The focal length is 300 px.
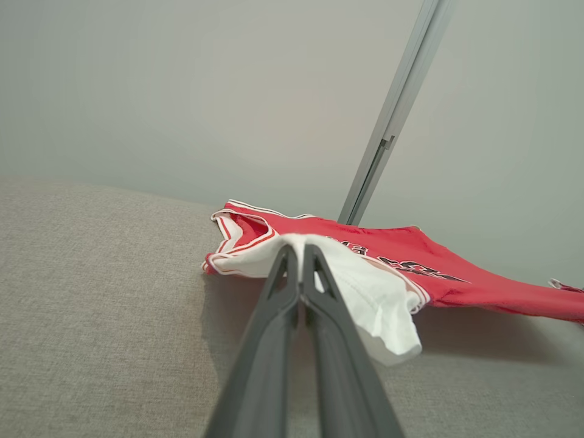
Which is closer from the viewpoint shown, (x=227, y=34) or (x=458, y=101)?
(x=227, y=34)

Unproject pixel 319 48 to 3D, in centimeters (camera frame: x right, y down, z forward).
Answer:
(5.5, -34.5, 61.2)

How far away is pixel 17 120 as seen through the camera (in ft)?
1.99

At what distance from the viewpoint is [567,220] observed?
34.72 inches

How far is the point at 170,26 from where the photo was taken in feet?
1.86

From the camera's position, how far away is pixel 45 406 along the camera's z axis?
15.8 cm

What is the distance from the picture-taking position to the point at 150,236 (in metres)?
0.32

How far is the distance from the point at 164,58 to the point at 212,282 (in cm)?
50.9

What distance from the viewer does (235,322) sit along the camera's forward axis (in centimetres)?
24.1

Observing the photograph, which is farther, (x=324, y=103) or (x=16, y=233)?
(x=324, y=103)

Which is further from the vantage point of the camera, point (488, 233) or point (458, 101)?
point (488, 233)

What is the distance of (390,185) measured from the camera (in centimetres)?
78.2

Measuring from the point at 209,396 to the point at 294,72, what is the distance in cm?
60.9

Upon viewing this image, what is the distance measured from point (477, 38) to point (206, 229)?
69.8 centimetres

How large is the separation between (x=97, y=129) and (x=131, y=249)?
471 mm

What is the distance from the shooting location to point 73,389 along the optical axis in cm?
16.9

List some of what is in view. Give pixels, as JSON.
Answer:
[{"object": "garment", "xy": [464, 286]}]

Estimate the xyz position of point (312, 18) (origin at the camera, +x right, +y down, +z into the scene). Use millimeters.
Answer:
(41, -389, 587)
